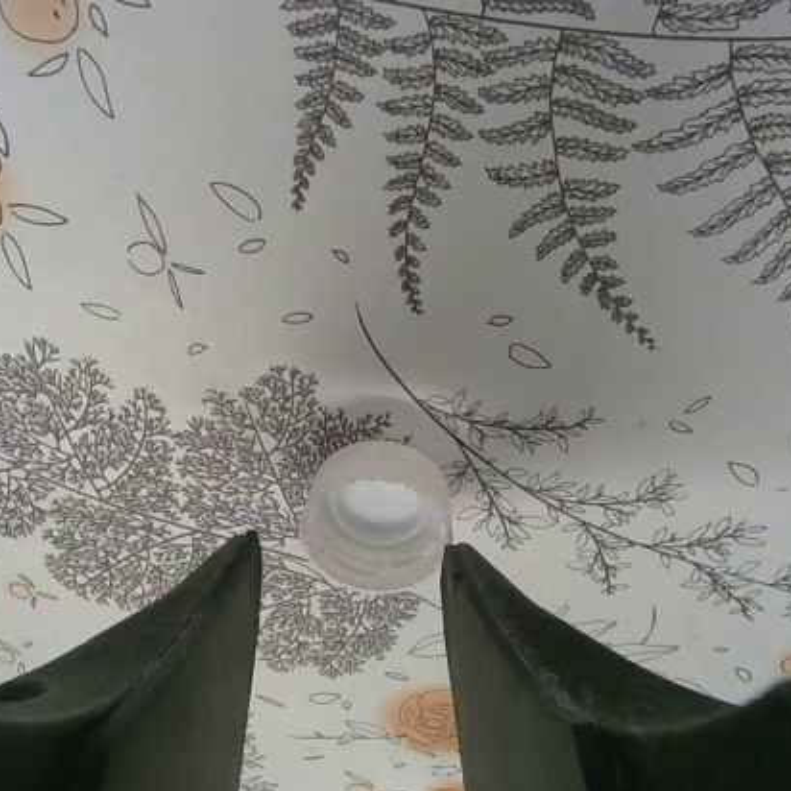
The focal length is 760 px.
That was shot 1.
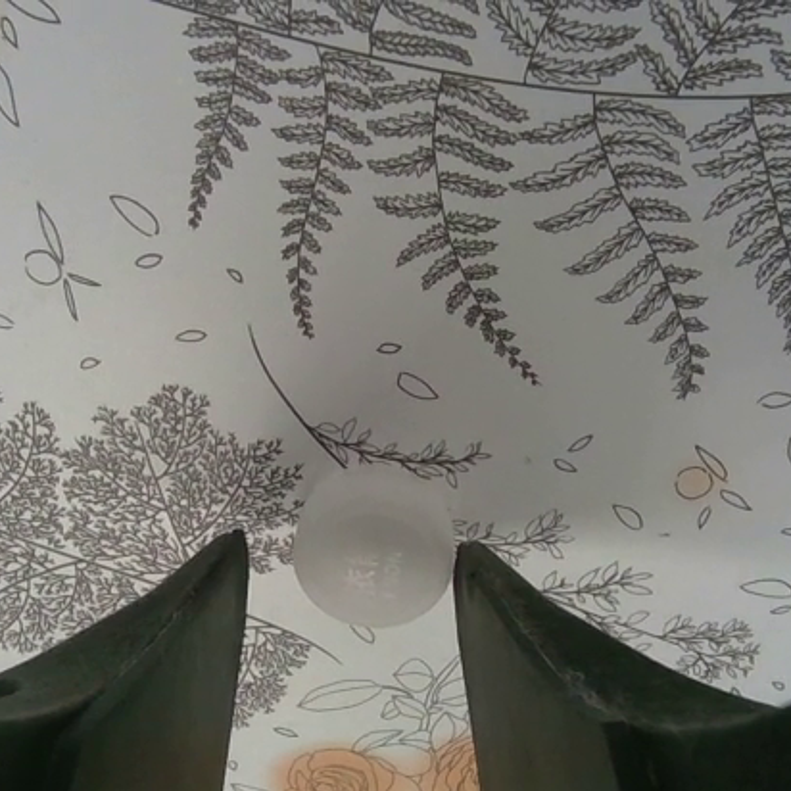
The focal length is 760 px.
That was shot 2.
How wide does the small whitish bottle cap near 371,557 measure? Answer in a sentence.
Side to side, the width of the small whitish bottle cap near 371,557 is about 3.0 cm.
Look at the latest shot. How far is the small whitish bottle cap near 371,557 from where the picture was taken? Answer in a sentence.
Relative to the camera, the small whitish bottle cap near 371,557 sits at a depth of 14.3 cm.
